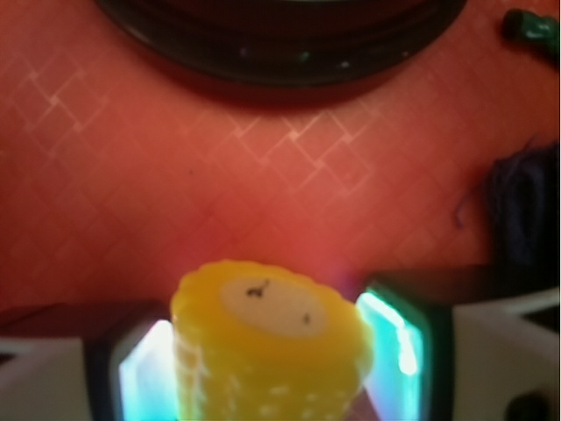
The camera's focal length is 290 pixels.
Query: Tell me the distance from the viewpoint to point <335, 251>.
Result: 6.2 cm
Query: Say the depth of the purple cloth seen at <526, 210>.
Result: 5.3 cm
Query: How far does the tray seen at <175, 175> lie from the point of view of this shot?
Result: 6.0 cm
Query: camera to point <71, 122> distance pls
Result: 5.8 cm
Query: What is the Euclidean distance between the tray seen at <175, 175> and the purple cloth seen at <526, 210>?
Result: 7.1 cm
Query: is the camera less than 7.7 cm away from point <419, 122>
Yes or no?
Result: yes
Query: How far is it from point <389, 170> over to point <335, 251>?
Result: 2.1 cm
Query: Quick check: how far is point <485, 13> from point <223, 189>?
Result: 7.5 cm
